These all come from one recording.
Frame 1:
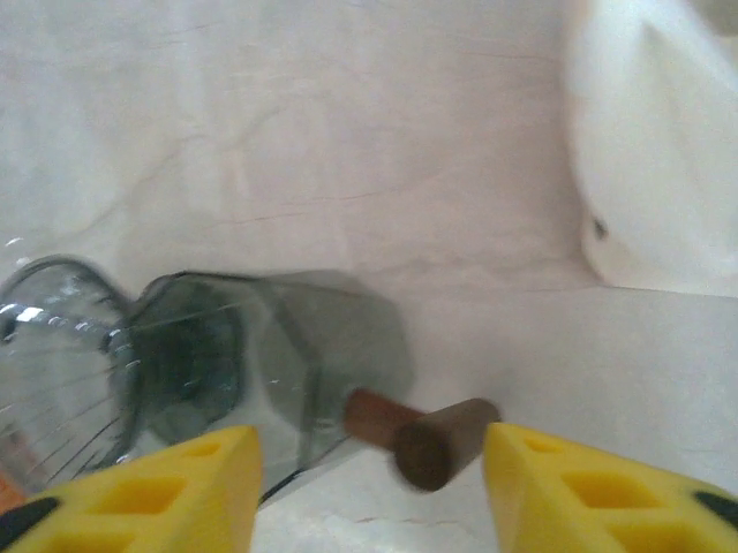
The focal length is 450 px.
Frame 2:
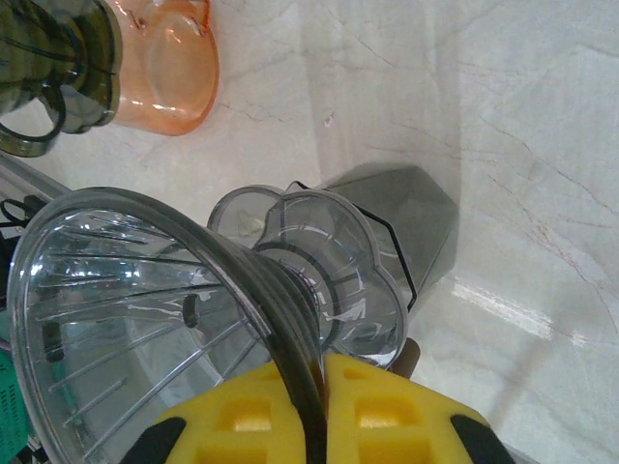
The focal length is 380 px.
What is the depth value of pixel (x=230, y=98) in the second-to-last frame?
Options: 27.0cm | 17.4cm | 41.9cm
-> 27.0cm
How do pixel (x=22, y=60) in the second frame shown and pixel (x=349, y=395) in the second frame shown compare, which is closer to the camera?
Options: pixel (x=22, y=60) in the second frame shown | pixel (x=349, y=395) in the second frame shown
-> pixel (x=349, y=395) in the second frame shown
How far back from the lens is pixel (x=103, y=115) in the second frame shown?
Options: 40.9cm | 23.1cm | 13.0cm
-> 23.1cm
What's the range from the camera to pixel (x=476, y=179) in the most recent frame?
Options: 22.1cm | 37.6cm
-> 22.1cm
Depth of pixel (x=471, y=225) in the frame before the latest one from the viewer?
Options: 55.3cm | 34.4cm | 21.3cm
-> 21.3cm
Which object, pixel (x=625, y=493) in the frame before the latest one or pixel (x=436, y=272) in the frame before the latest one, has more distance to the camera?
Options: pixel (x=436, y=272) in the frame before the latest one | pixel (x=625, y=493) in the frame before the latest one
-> pixel (x=436, y=272) in the frame before the latest one
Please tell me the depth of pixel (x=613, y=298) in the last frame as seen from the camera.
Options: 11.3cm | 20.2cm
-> 20.2cm
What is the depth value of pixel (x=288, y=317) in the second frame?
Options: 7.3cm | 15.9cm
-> 7.3cm
